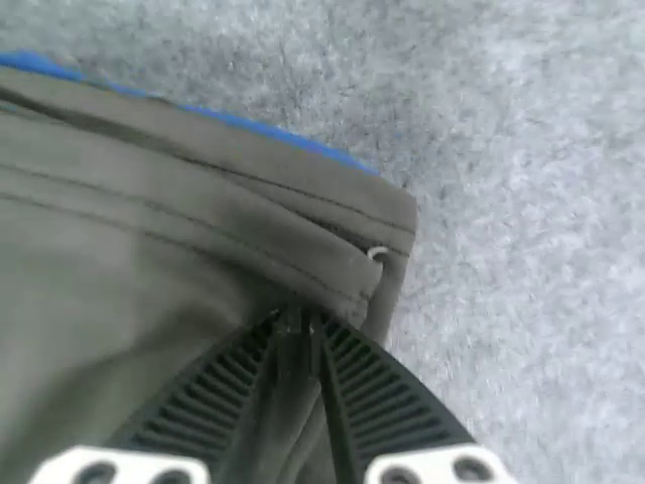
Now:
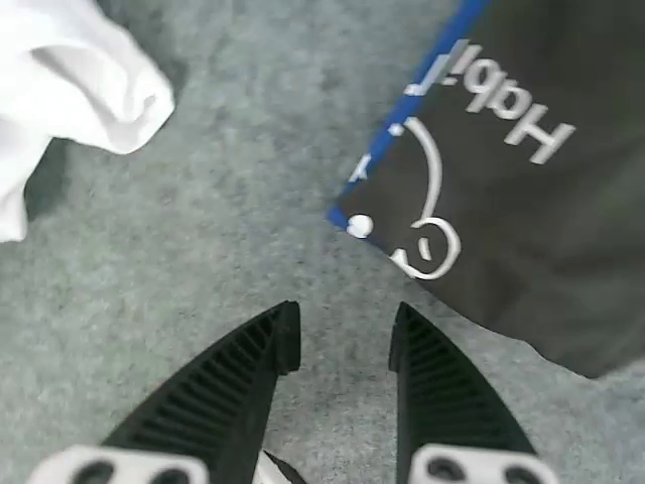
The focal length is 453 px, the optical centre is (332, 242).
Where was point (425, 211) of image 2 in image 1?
out of view
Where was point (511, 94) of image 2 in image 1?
out of view
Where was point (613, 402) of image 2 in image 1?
out of view
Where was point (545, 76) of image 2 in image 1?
out of view
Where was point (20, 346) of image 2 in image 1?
out of view
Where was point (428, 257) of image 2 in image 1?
out of view
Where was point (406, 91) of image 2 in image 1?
out of view
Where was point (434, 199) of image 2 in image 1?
out of view
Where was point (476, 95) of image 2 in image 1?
out of view
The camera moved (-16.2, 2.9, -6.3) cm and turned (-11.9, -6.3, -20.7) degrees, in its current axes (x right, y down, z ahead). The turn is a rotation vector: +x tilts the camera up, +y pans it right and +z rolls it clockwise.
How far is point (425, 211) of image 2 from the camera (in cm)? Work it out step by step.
In image 1: out of view, so can't triangulate
Estimated depth ≈ 20.3 cm
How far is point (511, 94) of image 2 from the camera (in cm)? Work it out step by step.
In image 1: out of view, so can't triangulate
Estimated depth ≈ 18.2 cm
